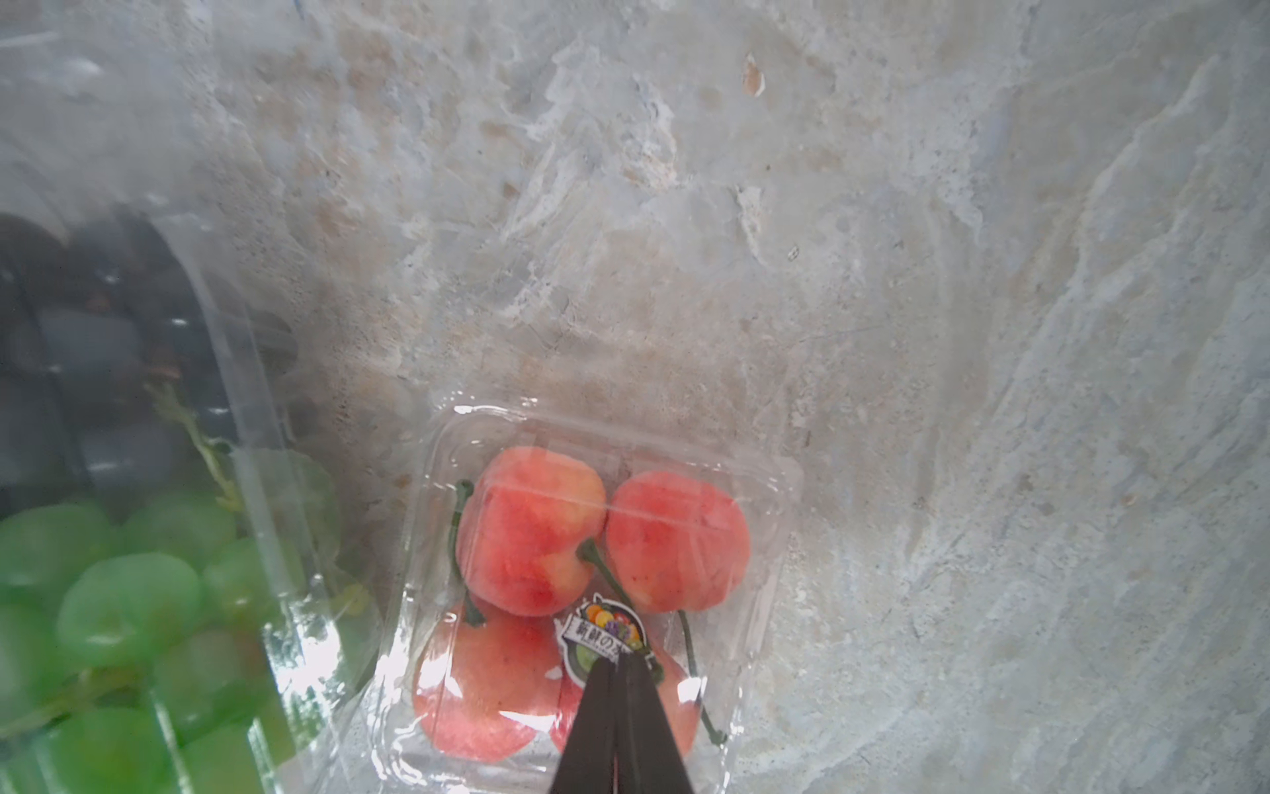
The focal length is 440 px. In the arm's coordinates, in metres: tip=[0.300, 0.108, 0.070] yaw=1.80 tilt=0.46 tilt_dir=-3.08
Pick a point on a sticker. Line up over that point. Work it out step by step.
Sticker: pixel (604, 629)
Where the gripper would land: (611, 628)
Error right in the picture ≈ -0.002 m
Error up in the picture ≈ 0.000 m
Picture right, in the arm's axes = (cos(yaw), sin(yaw)) = (cos(1.80), sin(1.80)) = (-0.227, 0.974)
Picture up, in the arm's axes = (-sin(yaw), cos(yaw)) = (-0.974, -0.227)
Move = error right × picture right + error up × picture up = -0.002 × (-0.227, 0.974) + 0.000 × (-0.974, -0.227) = (0.000, -0.002) m
Target = tip + move = (0.300, 0.108) + (0.000, -0.002) = (0.300, 0.106) m
Length of the move = √(0.000² + (-0.002)²) = 0.002 m
Lined up before the move (within 0.02 m)? 0.002 < 0.02, so yes
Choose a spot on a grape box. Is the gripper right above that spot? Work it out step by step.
Grape box: pixel (124, 604)
Where the gripper would land: (611, 628)
Error right in the picture ≈ -0.093 m
Error up in the picture ≈ 0.019 m
Picture right, in the arm's axes = (cos(yaw), sin(yaw)) = (cos(1.80), sin(1.80)) = (-0.227, 0.974)
Picture up, in the arm's axes = (-sin(yaw), cos(yaw)) = (-0.974, -0.227)
Move = error right × picture right + error up × picture up = -0.093 × (-0.227, 0.974) + 0.019 × (-0.974, -0.227) = (0.003, -0.095) m
Target = tip + move = (0.300, 0.108) + (0.003, -0.095) = (0.303, 0.013) m
Length of the move = √(0.003² + (-0.095)²) = 0.095 m
Lined up (within 0.02 m)? 0.095 ≥ 0.02, so no
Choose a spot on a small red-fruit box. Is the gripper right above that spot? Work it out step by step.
Small red-fruit box: pixel (536, 530)
Where the gripper would land: (611, 628)
Error right in the picture ≈ -0.019 m
Error up in the picture ≈ 0.023 m
Picture right, in the arm's axes = (cos(yaw), sin(yaw)) = (cos(1.80), sin(1.80)) = (-0.227, 0.974)
Picture up, in the arm's axes = (-sin(yaw), cos(yaw)) = (-0.974, -0.227)
Move = error right × picture right + error up × picture up = -0.019 × (-0.227, 0.974) + 0.023 × (-0.974, -0.227) = (-0.018, -0.024) m
Target = tip + move = (0.300, 0.108) + (-0.018, -0.024) = (0.282, 0.084) m
Length of the move = √((-0.018)² + (-0.024)²) = 0.030 m
Lined up (within 0.02 m)? 0.030 ≥ 0.02, so no
